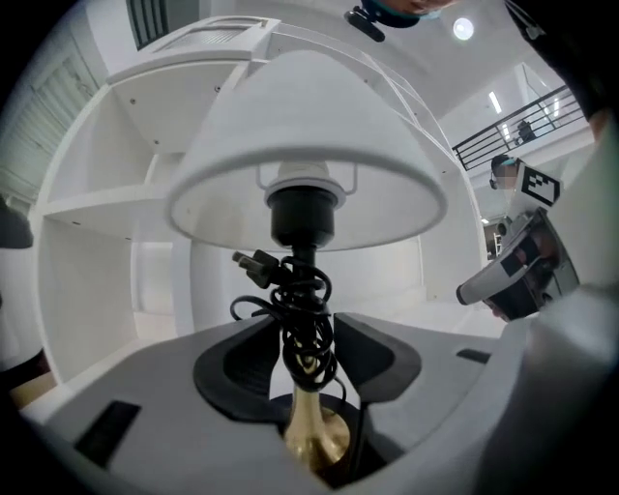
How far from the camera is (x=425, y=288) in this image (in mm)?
501

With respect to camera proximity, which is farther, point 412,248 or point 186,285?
point 412,248

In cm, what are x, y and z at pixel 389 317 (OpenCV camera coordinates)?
(26.3, 23.3, 41.5)

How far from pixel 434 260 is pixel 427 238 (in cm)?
9.7

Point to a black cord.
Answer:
(295,295)

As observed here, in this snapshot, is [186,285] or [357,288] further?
[357,288]

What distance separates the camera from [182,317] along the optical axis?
0.853 ft

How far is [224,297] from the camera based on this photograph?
0.298 m

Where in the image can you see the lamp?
(307, 164)

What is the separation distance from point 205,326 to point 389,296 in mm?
537

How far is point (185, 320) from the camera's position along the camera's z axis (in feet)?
0.854

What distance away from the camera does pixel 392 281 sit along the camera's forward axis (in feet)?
1.495

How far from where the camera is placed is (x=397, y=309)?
43.3 cm

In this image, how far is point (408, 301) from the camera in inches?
18.08

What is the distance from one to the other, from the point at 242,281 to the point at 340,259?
0.872 feet

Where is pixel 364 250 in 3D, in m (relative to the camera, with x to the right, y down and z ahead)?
(0.172, 0.013, 0.437)

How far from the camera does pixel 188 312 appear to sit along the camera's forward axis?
0.267 metres

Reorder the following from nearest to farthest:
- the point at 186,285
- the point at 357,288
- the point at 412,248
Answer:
1. the point at 186,285
2. the point at 357,288
3. the point at 412,248

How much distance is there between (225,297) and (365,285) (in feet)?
1.251
